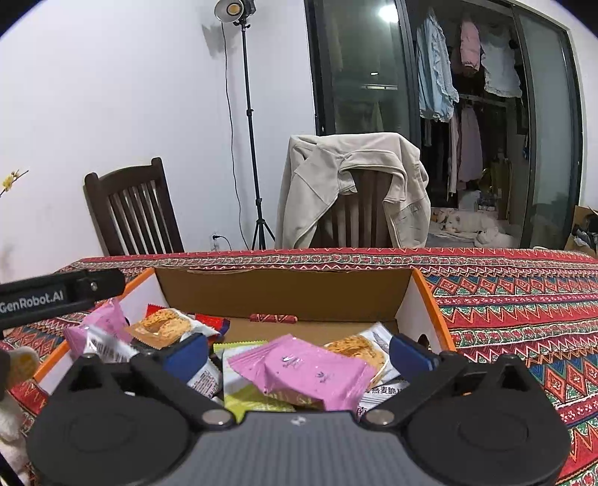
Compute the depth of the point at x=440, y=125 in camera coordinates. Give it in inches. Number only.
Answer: 92.2
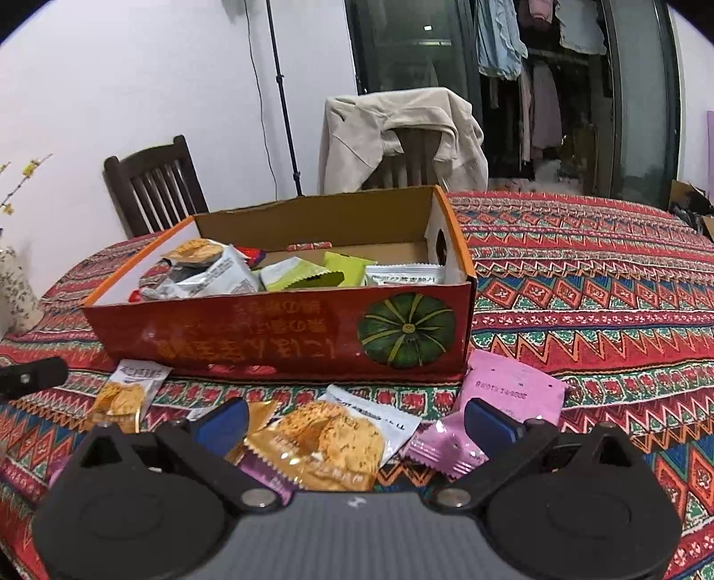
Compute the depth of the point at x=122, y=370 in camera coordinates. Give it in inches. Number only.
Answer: 9.2
